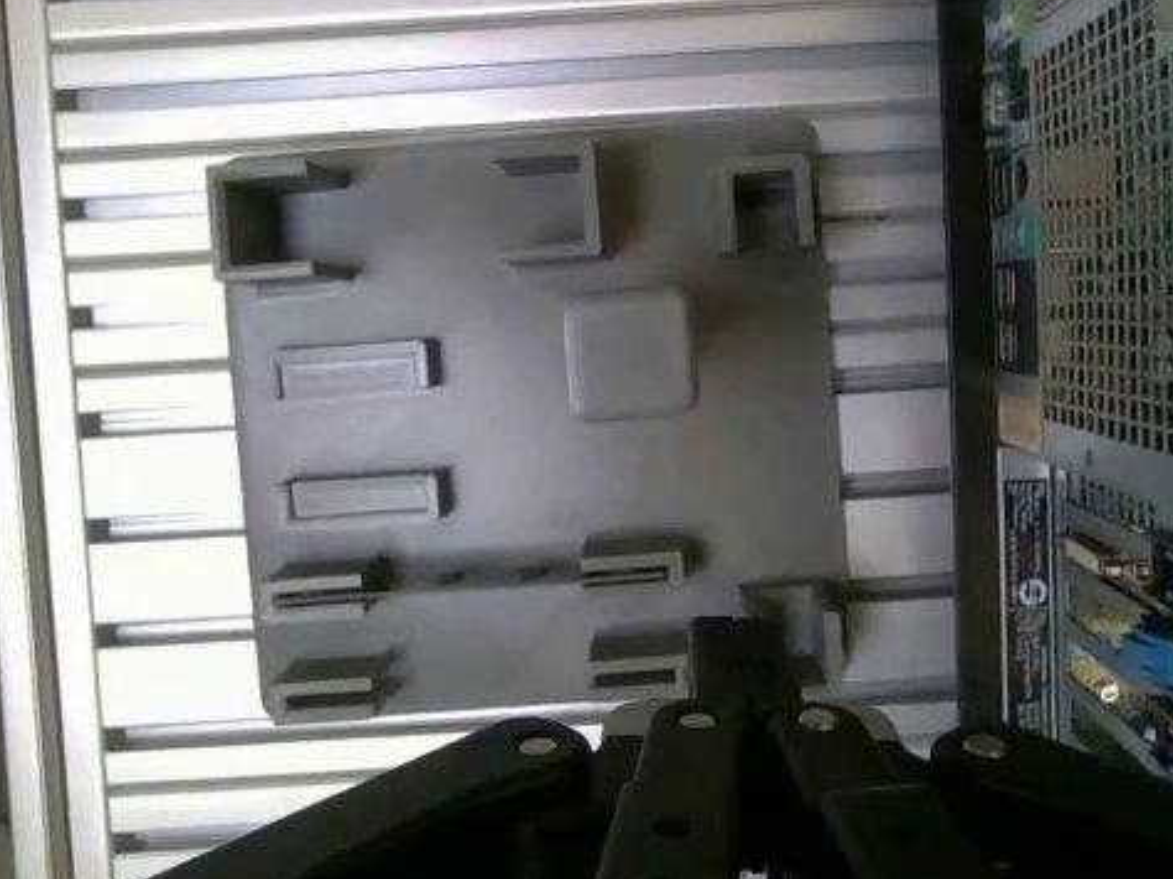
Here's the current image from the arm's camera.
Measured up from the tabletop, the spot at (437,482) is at 0.019m.
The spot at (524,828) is 0.267m above the tabletop.
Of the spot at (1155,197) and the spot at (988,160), the spot at (988,160) is lower.
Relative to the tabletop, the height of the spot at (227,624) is 0.000m.
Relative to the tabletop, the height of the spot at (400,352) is 0.018m.
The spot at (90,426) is 0.000m above the tabletop.
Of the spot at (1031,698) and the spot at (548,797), the spot at (548,797) is higher.
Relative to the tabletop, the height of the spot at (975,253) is 0.018m.
